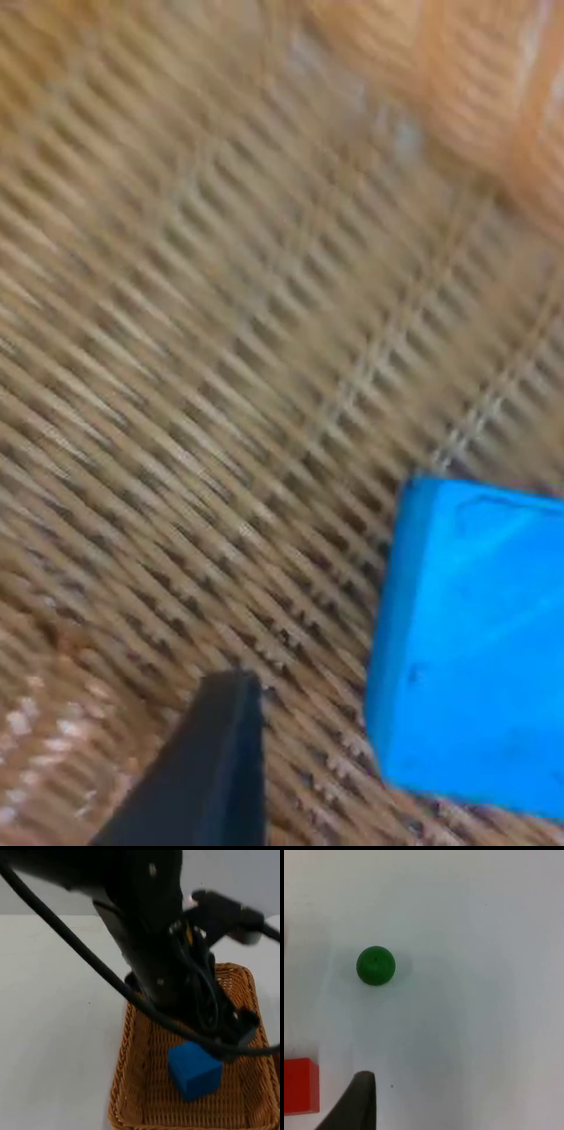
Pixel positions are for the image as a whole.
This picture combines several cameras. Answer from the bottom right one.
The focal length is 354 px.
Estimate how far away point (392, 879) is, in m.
0.469
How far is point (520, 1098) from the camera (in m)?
0.370
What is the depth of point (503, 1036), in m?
0.393
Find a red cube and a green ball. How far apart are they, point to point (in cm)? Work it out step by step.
Red cube: pixel (287, 1086), depth ≈ 32.5 cm
Green ball: pixel (375, 965), depth ≈ 38.6 cm
Offset in the image plane ≈ 13.9 cm
Depth offset = 38.6 − 32.5 = 6.1 cm
Distance = √(offset in the image plane² + depth offset²) = √(13.9² + 6.1²) = 15.2 cm
